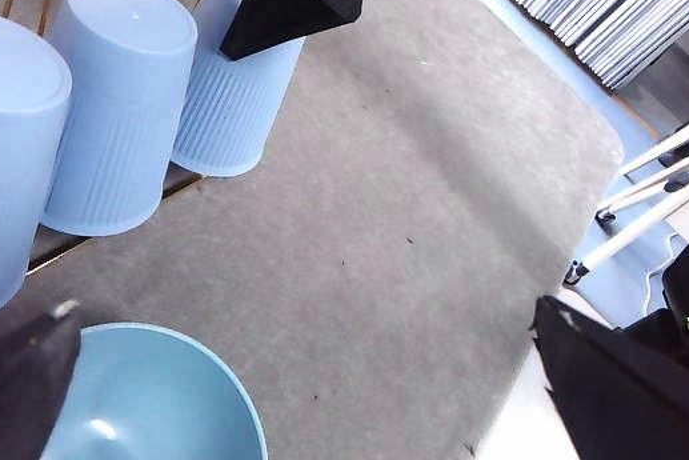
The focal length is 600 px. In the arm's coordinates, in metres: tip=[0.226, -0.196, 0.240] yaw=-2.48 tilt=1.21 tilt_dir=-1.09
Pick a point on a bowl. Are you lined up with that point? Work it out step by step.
Bowl: at (160, 411)
Spot straight below the gripper: below the picture
Error right in the picture ≈ 0.012 m
Error up in the picture ≈ 0.066 m
Picture right, in the arm's axes = (cos(yaw), sin(yaw)) = (cos(-2.48), sin(-2.48)) = (-0.789, -0.614)
Picture up, in the arm's axes = (-sin(yaw), cos(yaw)) = (0.614, -0.789)
Move = error right · picture right + error up · picture up = 0.012 · (-0.789, -0.614) + 0.066 · (0.614, -0.789) = (0.031, -0.059) m
New position = tip + move = (0.226, -0.196) + (0.031, -0.059) = (0.257, -0.255) m
Length of the move = √(0.031² + (-0.059)²) = 0.067 m
Lined up (within 0.02 m)? 0.067 ≥ 0.02, so no
